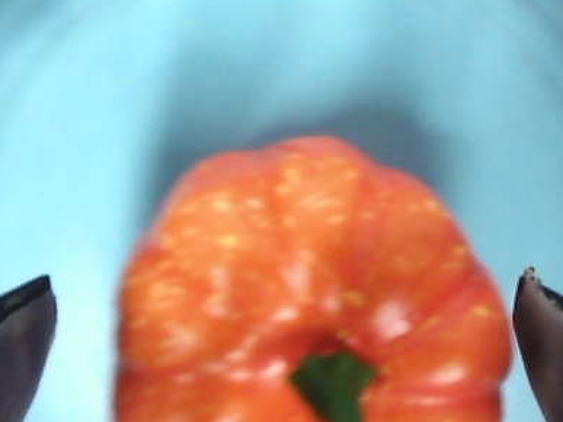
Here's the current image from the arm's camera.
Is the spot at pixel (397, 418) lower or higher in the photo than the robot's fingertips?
Lower.

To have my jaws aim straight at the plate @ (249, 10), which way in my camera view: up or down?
Up.

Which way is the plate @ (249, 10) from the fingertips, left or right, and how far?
Left: 9 mm.

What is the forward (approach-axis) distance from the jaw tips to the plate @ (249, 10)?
53 mm.

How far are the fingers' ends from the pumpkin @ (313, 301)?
27 mm.

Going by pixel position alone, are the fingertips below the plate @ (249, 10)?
Yes.

